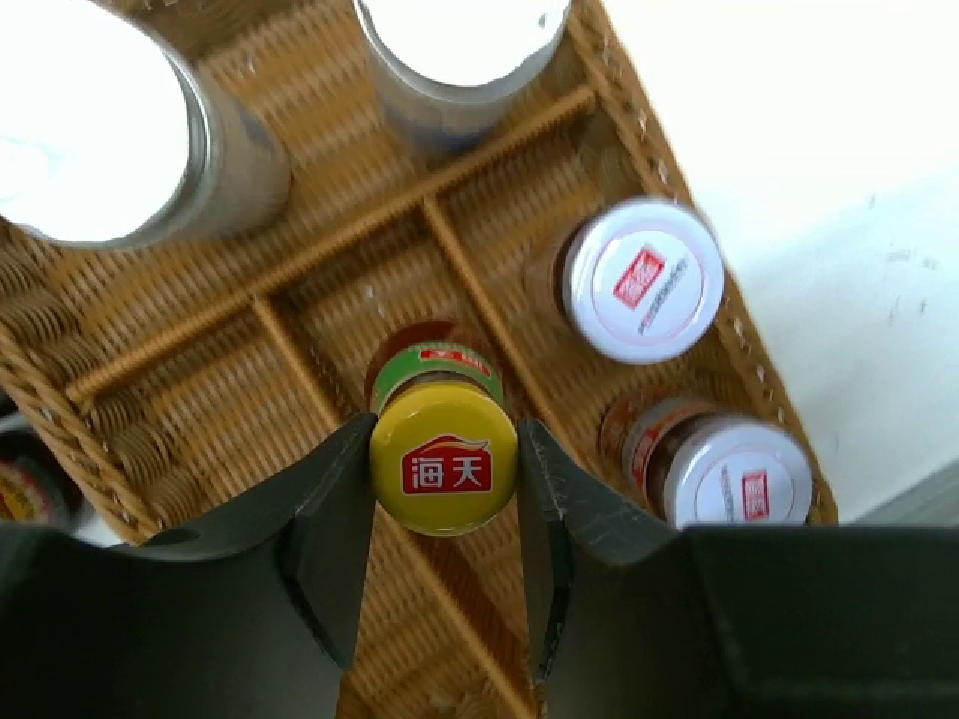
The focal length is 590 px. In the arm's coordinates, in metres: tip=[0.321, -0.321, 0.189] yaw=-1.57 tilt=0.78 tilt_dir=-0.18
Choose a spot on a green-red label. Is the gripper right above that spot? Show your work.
Green-red label: at (424, 358)
Where the gripper would land: (447, 431)
Error right in the image ≈ -0.005 m
Error up in the image ≈ 0.018 m
Image right, in the arm's axes = (cos(yaw), sin(yaw)) = (cos(-1.57), sin(-1.57)) = (0.001, -1.000)
Image up, in the arm's axes = (-sin(yaw), cos(yaw)) = (1.000, 0.001)
Move = error right × image right + error up × image up = -0.005 × (0.001, -1.000) + 0.018 × (1.000, 0.001) = (0.018, 0.005) m
New position = tip + move = (0.321, -0.321) + (0.018, 0.005) = (0.339, -0.316) m
Distance to move = √(0.018² + 0.005²) = 0.019 m
Lined up (within 0.02 m)? 0.019 < 0.02, so yes
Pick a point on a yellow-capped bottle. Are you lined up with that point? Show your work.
Yellow-capped bottle: at (444, 445)
Where the gripper would land: (447, 431)
Error right in the image ≈ -0.004 m
Error up in the image ≈ 0.003 m
Image right, in the arm's axes = (cos(yaw), sin(yaw)) = (cos(-1.57), sin(-1.57)) = (0.001, -1.000)
Image up, in the arm's axes = (-sin(yaw), cos(yaw)) = (1.000, 0.001)
Move = error right × image right + error up × image up = -0.004 × (0.001, -1.000) + 0.003 × (1.000, 0.001) = (0.003, 0.004) m
New position = tip + move = (0.321, -0.321) + (0.003, 0.004) = (0.324, -0.317) m
Distance to move = √(0.003² + 0.004²) = 0.005 m
Lined up (within 0.02 m)? 0.005 < 0.02, so yes
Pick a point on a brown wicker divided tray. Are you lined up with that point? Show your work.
Brown wicker divided tray: at (182, 370)
Where the gripper would land: (447, 431)
Error right in the image ≈ -0.115 m
Error up in the image ≈ -0.004 m
Image right, in the arm's axes = (cos(yaw), sin(yaw)) = (cos(-1.57), sin(-1.57)) = (0.001, -1.000)
Image up, in the arm's axes = (-sin(yaw), cos(yaw)) = (1.000, 0.001)
Move = error right × image right + error up × image up = -0.115 × (0.001, -1.000) + (-0.004) × (1.000, 0.001) = (-0.004, 0.115) m
New position = tip + move = (0.321, -0.321) + (-0.004, 0.115) = (0.317, -0.206) m
Distance to move = √((-0.004)² + 0.115²) = 0.115 m
Lined up (within 0.02 m)? 0.115 ≥ 0.02, so no
